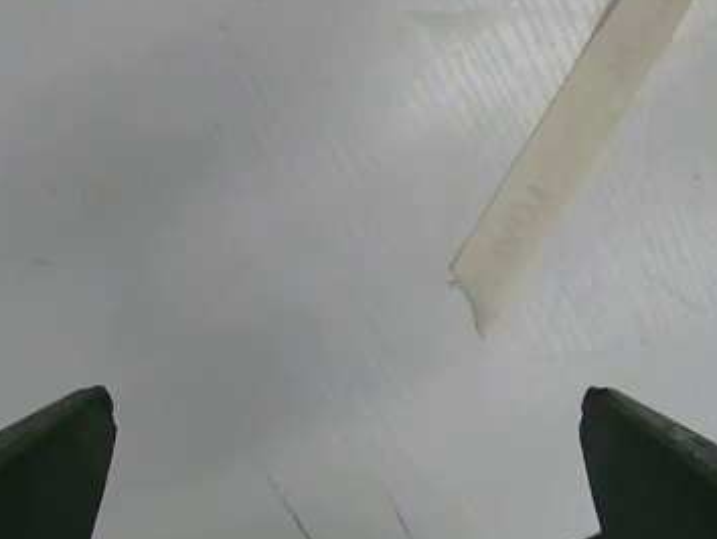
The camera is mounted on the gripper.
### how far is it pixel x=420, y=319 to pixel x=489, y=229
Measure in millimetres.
Approx. 44 millimetres

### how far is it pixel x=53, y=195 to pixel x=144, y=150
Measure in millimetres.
Approx. 40 millimetres

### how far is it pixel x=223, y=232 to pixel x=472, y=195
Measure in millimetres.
Approx. 97 millimetres

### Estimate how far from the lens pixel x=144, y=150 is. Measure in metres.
Approx. 0.310 metres

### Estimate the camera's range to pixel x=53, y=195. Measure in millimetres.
Approx. 314 millimetres

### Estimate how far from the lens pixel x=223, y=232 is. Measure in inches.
Approx. 12.4 inches

